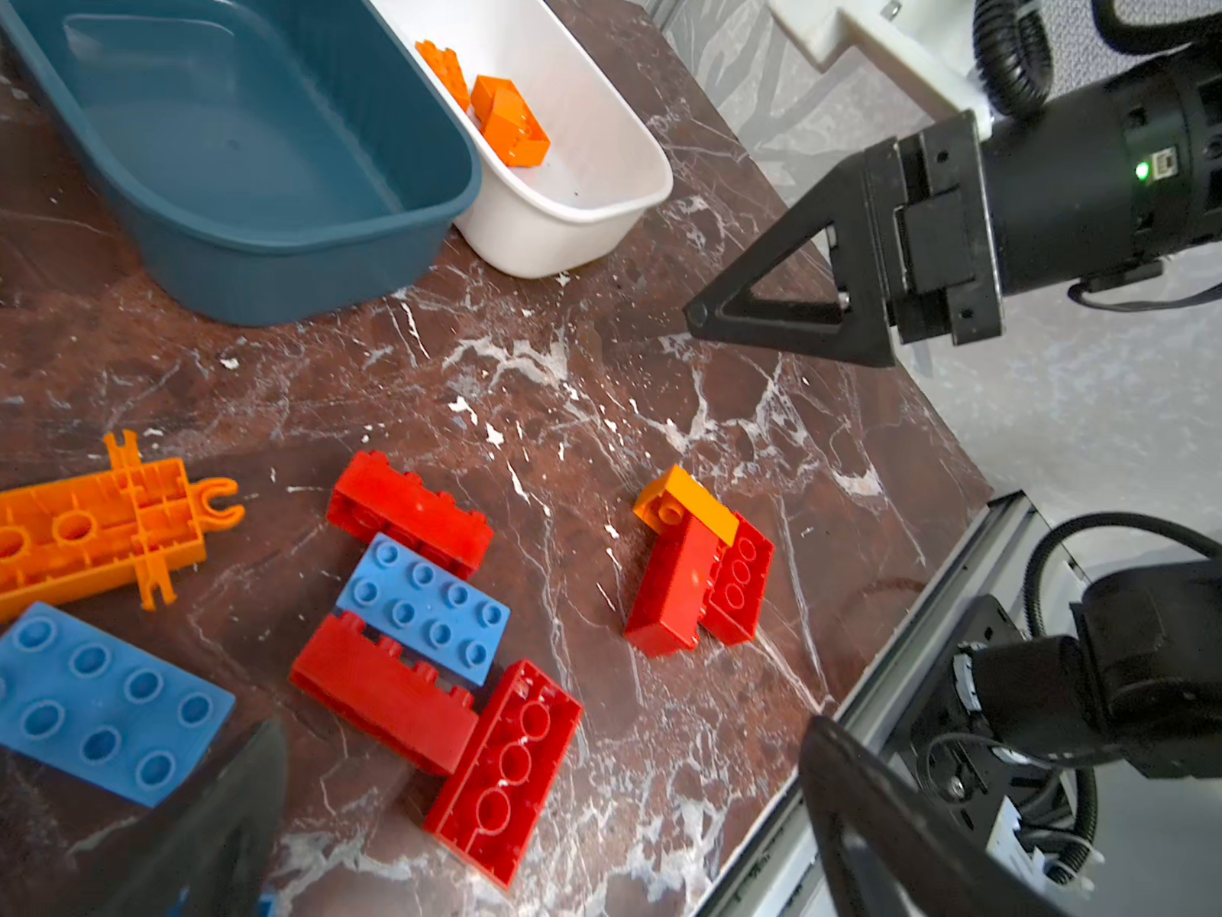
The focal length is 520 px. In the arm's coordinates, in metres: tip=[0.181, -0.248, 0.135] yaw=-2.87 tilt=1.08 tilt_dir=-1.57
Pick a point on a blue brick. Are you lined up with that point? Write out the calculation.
Blue brick: at (67, 695)
Where the gripper would land if lowered straight down: (381, 777)
Error right in the picture ≈ -0.097 m
Error up in the picture ≈ 0.019 m
Picture right, in the arm's axes = (cos(yaw), sin(yaw)) = (cos(-2.87), sin(-2.87)) = (-0.963, -0.268)
Picture up, in the arm's axes = (-sin(yaw), cos(yaw)) = (0.268, -0.963)
Move = error right × picture right + error up × picture up = -0.097 × (-0.963, -0.268) + 0.019 × (0.268, -0.963) = (0.099, 0.008) m
Target = tip + move = (0.181, -0.248) + (0.099, 0.008) = (0.280, -0.240) m
Length of the move = √(0.099² + 0.008²) = 0.099 m
Lined up (within 0.02 m)? 0.099 ≥ 0.02, so no
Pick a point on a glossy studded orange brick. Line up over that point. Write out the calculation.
Glossy studded orange brick: at (128, 536)
Where the gripper would land if lowered straight down: (381, 777)
Error right in the picture ≈ -0.099 m
Error up in the picture ≈ 0.065 m
Picture right, in the arm's axes = (cos(yaw), sin(yaw)) = (cos(-2.87), sin(-2.87)) = (-0.963, -0.268)
Picture up, in the arm's axes = (-sin(yaw), cos(yaw)) = (0.268, -0.963)
Move = error right × picture right + error up × picture up = -0.099 × (-0.963, -0.268) + 0.065 × (0.268, -0.963) = (0.113, -0.036) m
Target = tip + move = (0.181, -0.248) + (0.113, -0.036) = (0.294, -0.284) m
Length of the move = √(0.113² + (-0.036)²) = 0.119 m
Lined up before the move (within 0.02 m)? 0.119 ≥ 0.02, so no
